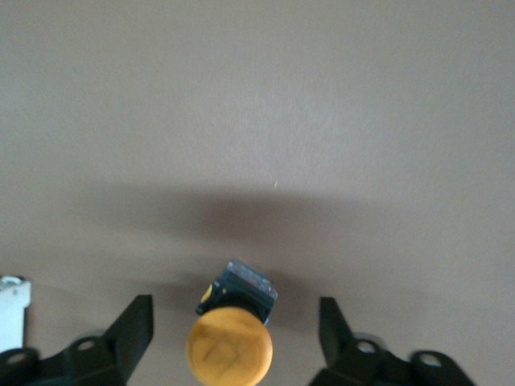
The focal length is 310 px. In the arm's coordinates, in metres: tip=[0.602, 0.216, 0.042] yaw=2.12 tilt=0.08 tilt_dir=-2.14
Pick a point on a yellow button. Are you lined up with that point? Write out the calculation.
Yellow button: pixel (231, 338)
Going straight down, the gripper lands at: (239, 307)
Gap right in the image ≈ 0.000 m
Gap up in the image ≈ 0.000 m
Image right, in the arm's axes = (cos(yaw), sin(yaw)) = (cos(2.12), sin(2.12)) = (-0.522, 0.853)
Image up, in the arm's axes = (-sin(yaw), cos(yaw)) = (-0.853, -0.522)
Move = gap right × image right + gap up × image up = 0.000 × (-0.522, 0.853) + 0.000 × (-0.853, -0.522) = (0.000, 0.000) m
Target = tip + move = (0.602, 0.216) + (0.000, 0.000) = (0.602, 0.216) m
Distance to move = √(0.000² + 0.000²) = 0.000 m
Lined up (within 0.02 m)? 0.000 < 0.02, so yes
